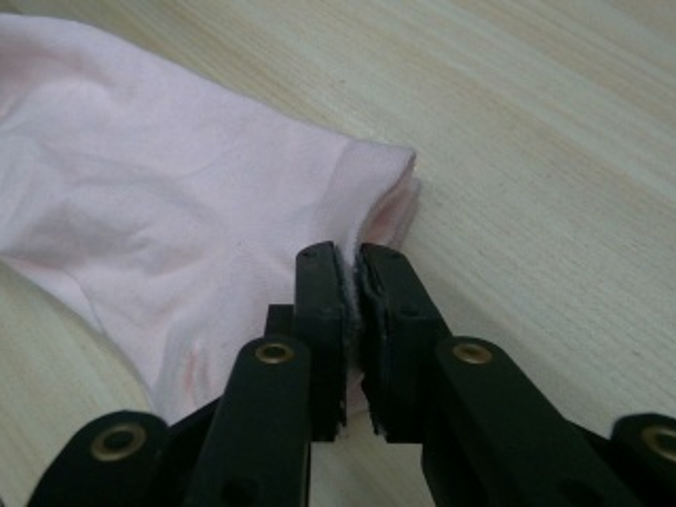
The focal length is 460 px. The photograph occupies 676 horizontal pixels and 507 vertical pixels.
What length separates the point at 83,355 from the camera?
13.8 centimetres

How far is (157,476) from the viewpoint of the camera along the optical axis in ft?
0.17

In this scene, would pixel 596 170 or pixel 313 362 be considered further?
pixel 596 170

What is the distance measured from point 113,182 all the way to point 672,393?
152 millimetres

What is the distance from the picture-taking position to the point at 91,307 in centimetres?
11.7

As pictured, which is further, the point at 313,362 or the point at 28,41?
the point at 28,41

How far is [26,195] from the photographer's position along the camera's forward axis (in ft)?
0.39

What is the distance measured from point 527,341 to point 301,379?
3.26 inches

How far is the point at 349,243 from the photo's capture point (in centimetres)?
9.9

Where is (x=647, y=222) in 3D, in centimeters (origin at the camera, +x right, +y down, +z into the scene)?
(8.4, -0.8, 13.1)

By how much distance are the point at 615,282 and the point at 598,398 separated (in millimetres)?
31

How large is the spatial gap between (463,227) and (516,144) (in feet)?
0.10

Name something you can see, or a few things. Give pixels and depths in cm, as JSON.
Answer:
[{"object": "sock", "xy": [125, 199], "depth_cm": 11.4}]

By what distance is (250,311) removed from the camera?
100 millimetres

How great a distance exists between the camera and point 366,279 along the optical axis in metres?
0.09

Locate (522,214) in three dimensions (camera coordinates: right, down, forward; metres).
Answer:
(0.053, -0.011, 0.135)

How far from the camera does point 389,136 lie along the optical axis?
5.83 inches

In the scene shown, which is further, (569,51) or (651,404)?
(569,51)
